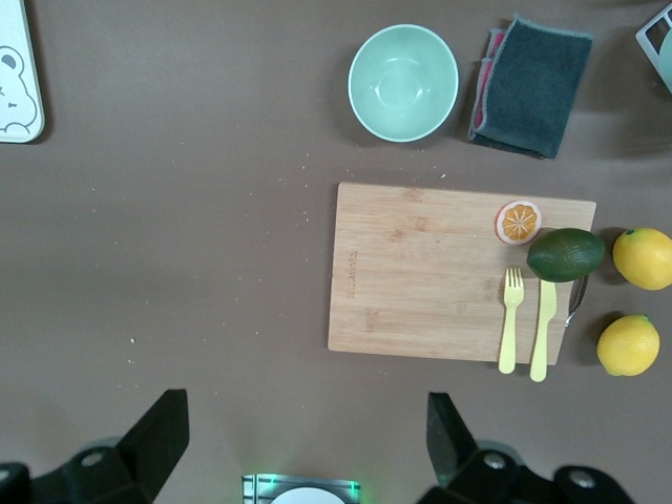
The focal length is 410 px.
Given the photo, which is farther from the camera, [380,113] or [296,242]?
[296,242]

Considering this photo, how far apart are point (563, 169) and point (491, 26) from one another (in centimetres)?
19.5

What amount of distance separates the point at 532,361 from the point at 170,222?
0.539 metres

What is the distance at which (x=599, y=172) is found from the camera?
51.2 centimetres

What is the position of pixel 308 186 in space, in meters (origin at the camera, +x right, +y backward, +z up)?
(-0.040, -0.528, 0.087)

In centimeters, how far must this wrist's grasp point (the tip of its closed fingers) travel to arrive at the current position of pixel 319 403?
49.2

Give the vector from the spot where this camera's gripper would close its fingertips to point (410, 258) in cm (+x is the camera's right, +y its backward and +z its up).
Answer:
(10.5, -37.3, 5.3)

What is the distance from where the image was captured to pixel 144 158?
522mm

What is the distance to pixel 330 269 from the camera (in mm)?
560

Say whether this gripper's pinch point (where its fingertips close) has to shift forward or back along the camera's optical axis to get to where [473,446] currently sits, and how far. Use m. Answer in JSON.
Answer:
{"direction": "back", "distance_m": 0.049}

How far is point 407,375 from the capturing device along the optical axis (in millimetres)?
605

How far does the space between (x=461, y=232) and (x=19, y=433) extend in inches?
29.92

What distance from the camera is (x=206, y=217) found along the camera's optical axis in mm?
544

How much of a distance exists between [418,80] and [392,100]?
3.7cm

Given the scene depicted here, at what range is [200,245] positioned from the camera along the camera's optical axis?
0.555m

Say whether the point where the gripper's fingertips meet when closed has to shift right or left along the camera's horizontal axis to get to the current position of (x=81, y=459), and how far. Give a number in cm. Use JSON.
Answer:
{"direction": "left", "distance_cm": 5.5}

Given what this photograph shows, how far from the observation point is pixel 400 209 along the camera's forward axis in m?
0.519

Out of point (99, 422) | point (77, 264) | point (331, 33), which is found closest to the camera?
point (331, 33)

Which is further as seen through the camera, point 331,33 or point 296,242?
point 296,242

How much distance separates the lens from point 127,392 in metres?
0.628

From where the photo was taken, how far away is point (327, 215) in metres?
0.538

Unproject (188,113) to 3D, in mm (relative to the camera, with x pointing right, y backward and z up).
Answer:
(-188, -506, 175)

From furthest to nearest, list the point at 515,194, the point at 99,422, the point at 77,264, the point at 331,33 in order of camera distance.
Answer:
the point at 99,422 → the point at 77,264 → the point at 515,194 → the point at 331,33

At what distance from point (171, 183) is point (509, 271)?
46.0cm

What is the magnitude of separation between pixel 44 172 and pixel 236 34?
1.025 ft

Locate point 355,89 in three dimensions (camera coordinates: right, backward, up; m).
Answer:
(0.019, -0.454, 0.184)

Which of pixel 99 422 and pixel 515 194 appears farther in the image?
pixel 99 422
